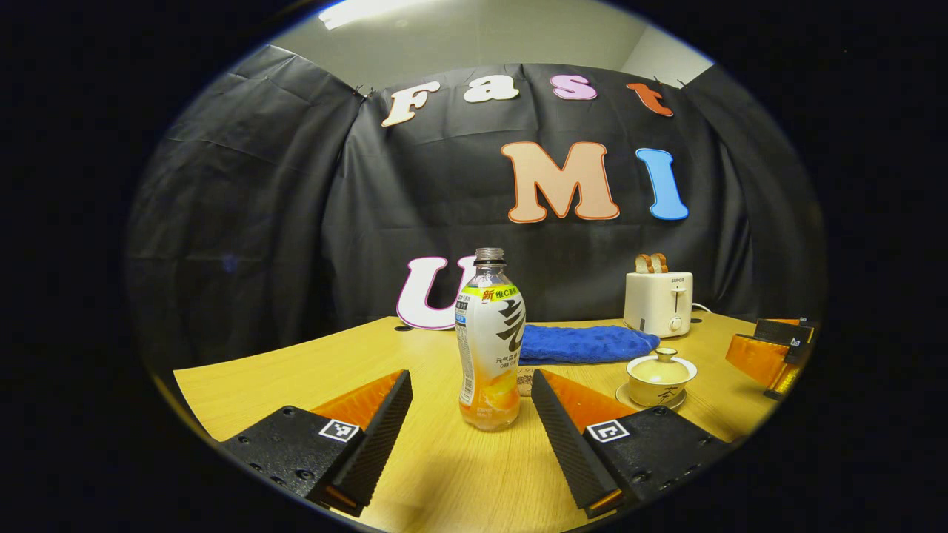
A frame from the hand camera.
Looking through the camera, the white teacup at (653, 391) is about 15.1 centimeters away.
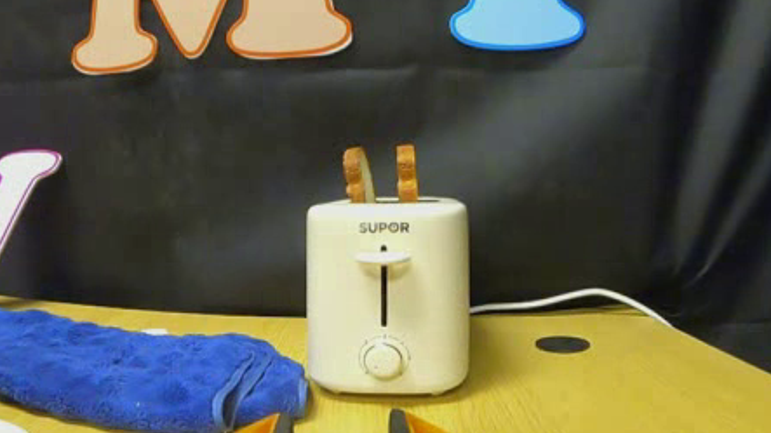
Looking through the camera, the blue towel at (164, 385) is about 37.1 centimeters away.
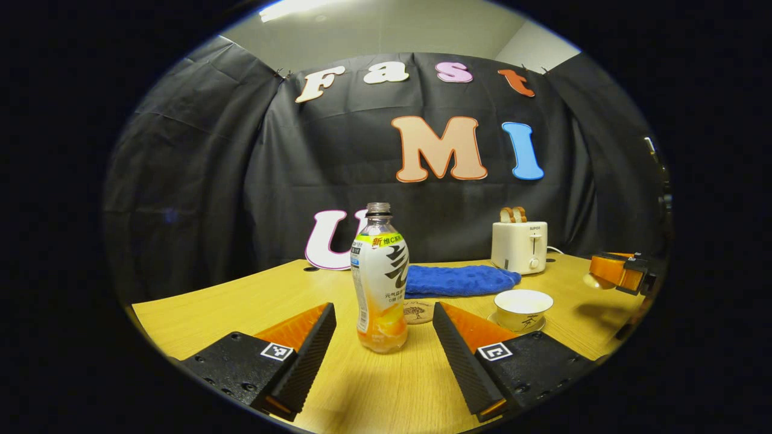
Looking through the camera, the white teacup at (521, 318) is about 15.6 centimeters away.
